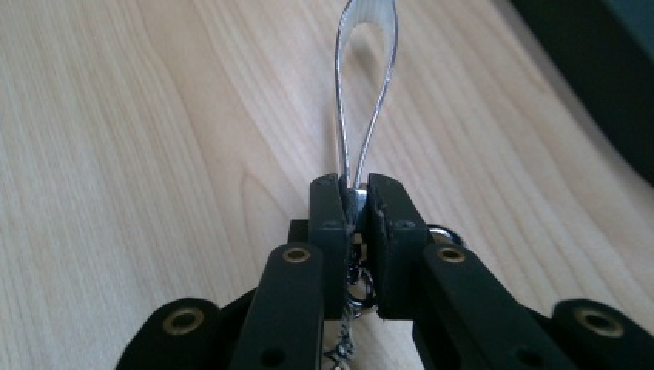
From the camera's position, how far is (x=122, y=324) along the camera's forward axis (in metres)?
0.103

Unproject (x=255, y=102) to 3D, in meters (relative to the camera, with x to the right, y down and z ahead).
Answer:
(-0.027, -0.032, 0.130)

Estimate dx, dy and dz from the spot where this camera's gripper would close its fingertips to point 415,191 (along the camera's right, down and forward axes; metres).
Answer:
(0.024, -0.004, 0.011)

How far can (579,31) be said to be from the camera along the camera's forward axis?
132 mm

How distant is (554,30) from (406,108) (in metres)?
0.073

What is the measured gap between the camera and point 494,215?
123 mm

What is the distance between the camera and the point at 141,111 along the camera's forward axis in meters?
0.125

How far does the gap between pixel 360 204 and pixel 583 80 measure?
4.57 inches

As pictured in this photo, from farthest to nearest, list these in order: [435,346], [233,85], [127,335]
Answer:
[233,85], [127,335], [435,346]

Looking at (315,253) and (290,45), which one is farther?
(290,45)

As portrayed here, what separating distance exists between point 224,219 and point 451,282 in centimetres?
7.9

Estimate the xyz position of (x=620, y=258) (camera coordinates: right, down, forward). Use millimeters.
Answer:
(108, 27, 122)

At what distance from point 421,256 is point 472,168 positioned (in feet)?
0.231

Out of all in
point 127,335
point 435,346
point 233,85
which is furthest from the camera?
point 233,85

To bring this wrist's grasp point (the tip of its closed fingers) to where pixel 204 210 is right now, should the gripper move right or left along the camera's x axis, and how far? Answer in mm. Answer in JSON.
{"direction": "left", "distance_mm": 51}

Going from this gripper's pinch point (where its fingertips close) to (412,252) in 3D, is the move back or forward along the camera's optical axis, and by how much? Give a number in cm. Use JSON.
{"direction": "back", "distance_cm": 3.7}

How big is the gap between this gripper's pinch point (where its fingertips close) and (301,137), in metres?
0.033

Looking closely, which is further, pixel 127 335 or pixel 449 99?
pixel 449 99

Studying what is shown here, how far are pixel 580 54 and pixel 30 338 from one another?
21.8 centimetres

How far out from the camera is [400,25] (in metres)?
0.147

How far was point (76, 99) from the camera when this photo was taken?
12.4cm

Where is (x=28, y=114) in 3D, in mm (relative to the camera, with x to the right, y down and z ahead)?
(-108, -25, 121)

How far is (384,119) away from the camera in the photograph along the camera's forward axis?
0.433 feet

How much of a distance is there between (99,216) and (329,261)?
3.35 inches

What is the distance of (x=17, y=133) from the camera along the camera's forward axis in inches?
4.65

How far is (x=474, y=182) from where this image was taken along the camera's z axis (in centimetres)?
12.7

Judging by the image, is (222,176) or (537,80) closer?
(222,176)
